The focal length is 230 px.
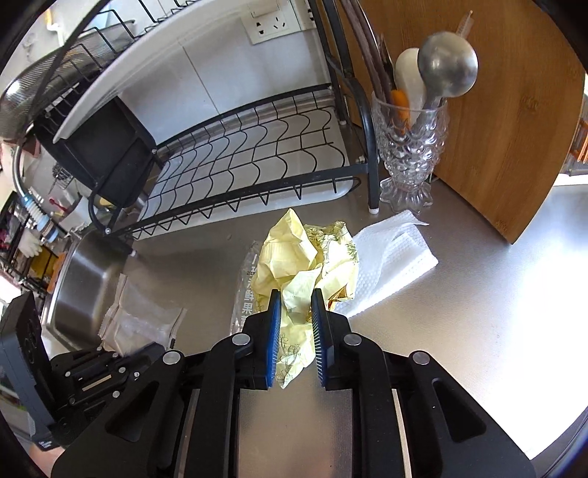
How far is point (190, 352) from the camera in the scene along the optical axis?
0.215 m

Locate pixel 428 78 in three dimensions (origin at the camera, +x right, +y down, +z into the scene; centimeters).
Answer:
(9.3, -11.2, 10.4)

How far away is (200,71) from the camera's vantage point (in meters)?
0.307

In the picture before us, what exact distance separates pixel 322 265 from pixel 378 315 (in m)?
0.112

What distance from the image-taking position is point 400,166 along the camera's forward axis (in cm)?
19.2

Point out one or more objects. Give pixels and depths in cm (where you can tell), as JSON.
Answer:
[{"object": "glass utensil holder", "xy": [410, 154]}, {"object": "crumpled yellow paper wrapper", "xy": [305, 257], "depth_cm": 11.5}, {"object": "wooden cutting board", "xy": [496, 110]}]

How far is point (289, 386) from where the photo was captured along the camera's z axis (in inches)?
6.86

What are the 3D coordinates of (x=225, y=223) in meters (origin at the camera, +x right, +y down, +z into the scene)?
(-0.096, -0.026, 0.310)

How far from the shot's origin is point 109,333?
261 millimetres

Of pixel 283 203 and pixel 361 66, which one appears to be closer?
pixel 361 66

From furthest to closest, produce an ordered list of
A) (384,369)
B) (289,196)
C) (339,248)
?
(289,196)
(339,248)
(384,369)

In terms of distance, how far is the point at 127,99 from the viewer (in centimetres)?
31.5

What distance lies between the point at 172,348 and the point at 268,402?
5.36 inches

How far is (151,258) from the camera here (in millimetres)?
324

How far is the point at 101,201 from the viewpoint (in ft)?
1.580

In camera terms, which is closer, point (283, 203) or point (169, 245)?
point (283, 203)

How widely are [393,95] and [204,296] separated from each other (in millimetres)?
297

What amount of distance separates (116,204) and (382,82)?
0.442 meters
